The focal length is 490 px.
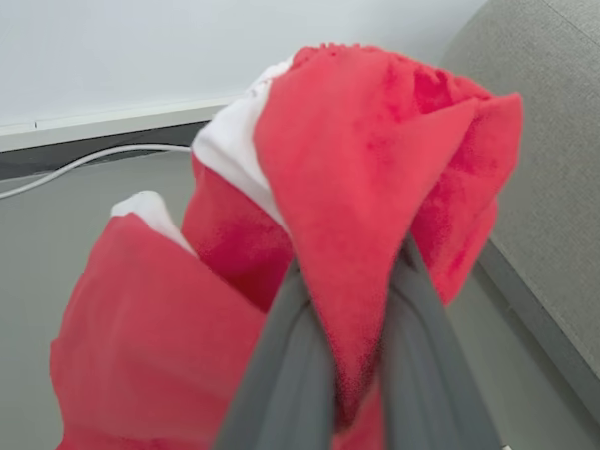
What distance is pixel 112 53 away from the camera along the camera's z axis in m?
0.50

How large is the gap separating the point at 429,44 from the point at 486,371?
419 mm

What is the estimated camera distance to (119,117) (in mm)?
566

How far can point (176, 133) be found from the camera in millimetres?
609

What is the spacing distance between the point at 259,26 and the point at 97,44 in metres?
0.17

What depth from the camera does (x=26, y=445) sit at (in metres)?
0.42

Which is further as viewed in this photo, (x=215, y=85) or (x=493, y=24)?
(x=215, y=85)

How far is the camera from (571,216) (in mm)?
413

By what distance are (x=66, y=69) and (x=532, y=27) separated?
45.2 centimetres

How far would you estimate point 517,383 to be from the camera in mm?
533

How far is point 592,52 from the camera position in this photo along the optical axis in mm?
382

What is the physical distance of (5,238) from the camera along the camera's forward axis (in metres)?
0.52

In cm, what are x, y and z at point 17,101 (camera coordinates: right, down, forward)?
(-28.5, -12.6, 50.6)

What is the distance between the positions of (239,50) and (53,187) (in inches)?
10.18

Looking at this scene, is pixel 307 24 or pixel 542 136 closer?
pixel 542 136

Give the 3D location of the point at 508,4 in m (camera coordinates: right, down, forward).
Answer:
(0.202, -0.214, 0.444)

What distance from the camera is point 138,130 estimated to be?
595 millimetres

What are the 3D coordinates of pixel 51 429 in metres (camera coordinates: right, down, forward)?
(-0.202, 0.166, 0.433)

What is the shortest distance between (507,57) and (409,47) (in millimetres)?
221

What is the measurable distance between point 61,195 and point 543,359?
570 millimetres
